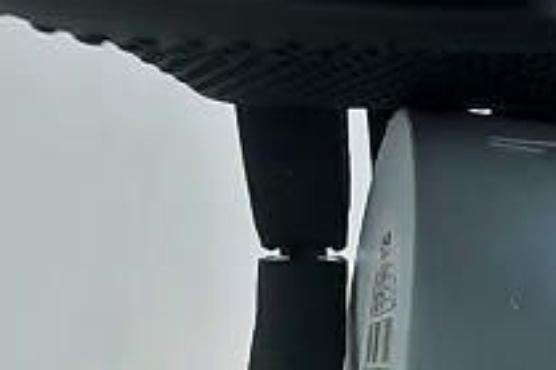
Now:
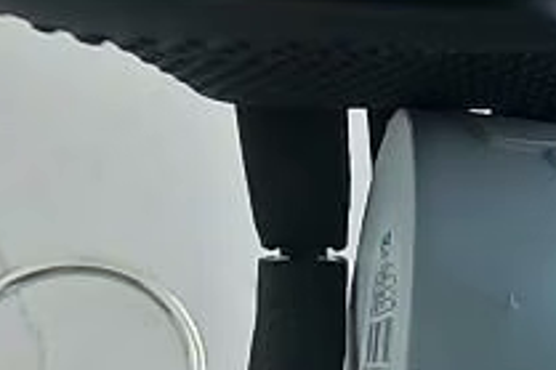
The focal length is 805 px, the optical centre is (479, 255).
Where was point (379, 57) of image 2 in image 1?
on the gripper
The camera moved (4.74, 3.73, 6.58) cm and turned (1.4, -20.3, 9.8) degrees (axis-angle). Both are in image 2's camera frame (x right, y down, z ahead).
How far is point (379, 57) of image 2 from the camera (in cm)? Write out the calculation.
In image 1: it moves with the camera, so can't triangulate
Estimated depth ~ 8.5 cm
